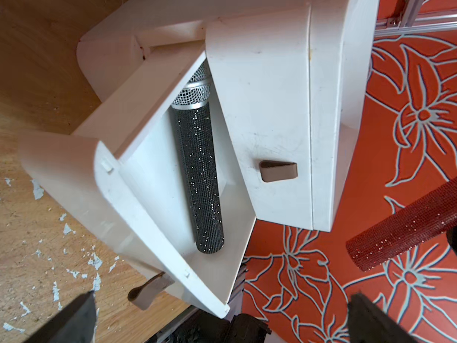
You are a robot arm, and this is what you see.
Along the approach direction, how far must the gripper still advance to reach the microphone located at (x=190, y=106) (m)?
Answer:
0.17 m.
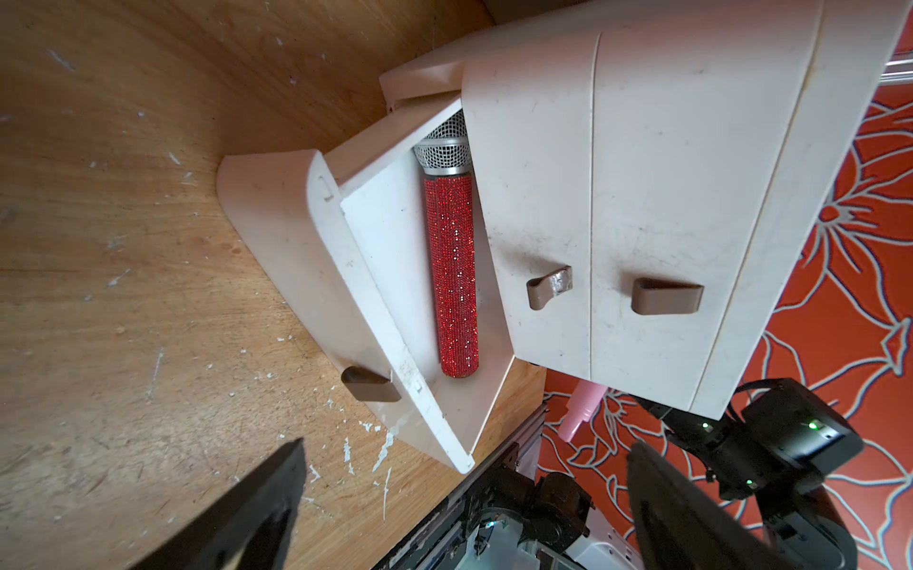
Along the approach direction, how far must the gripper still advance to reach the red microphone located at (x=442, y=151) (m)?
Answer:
0.18 m.
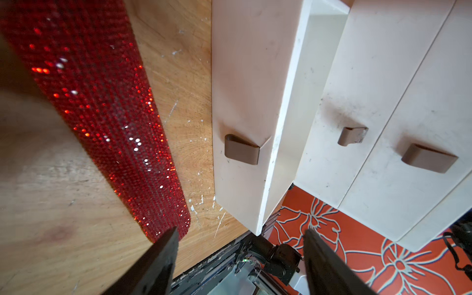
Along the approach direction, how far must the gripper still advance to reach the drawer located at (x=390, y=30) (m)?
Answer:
0.13 m.
